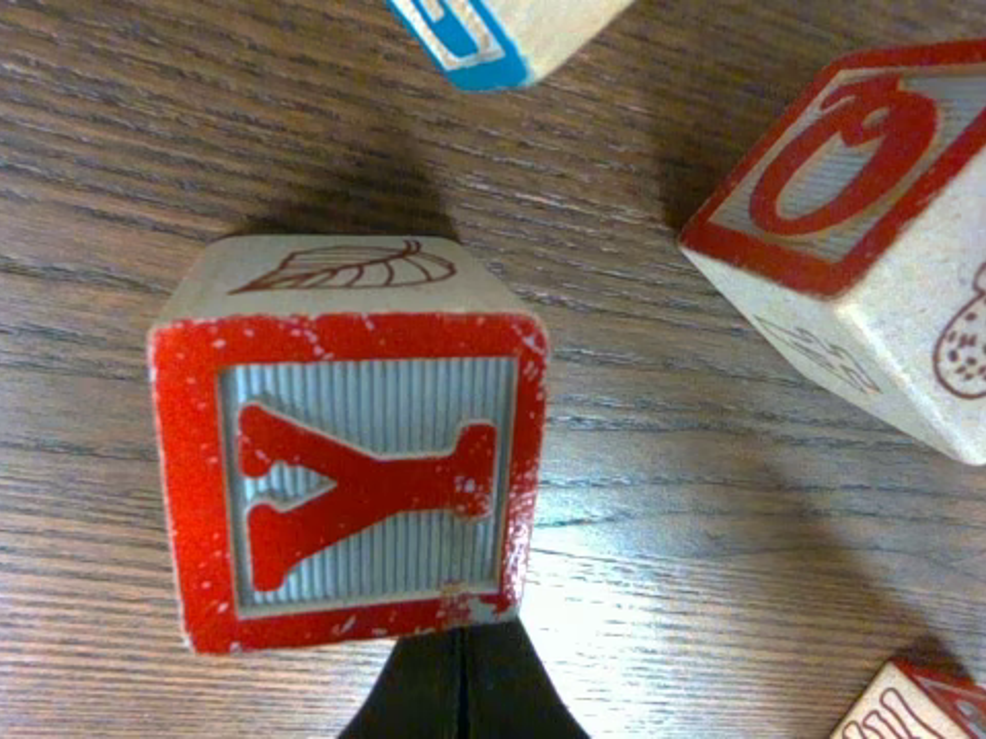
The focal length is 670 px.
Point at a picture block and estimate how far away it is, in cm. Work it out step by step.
Pixel: (348, 347)
Endpoints: (161, 450), (542, 419)
Size in pixels = √((542 - 161)² + (450 - 419)²) = 382 px
Real size ≈ 2.9 cm
Depth = focal length · real size / size in pixels = 670 · 2.9 / 382 = 5.1 cm
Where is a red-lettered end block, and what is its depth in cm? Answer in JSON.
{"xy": [923, 705], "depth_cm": 11.9}
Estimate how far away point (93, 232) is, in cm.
7.0
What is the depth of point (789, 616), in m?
0.116
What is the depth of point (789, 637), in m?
0.118
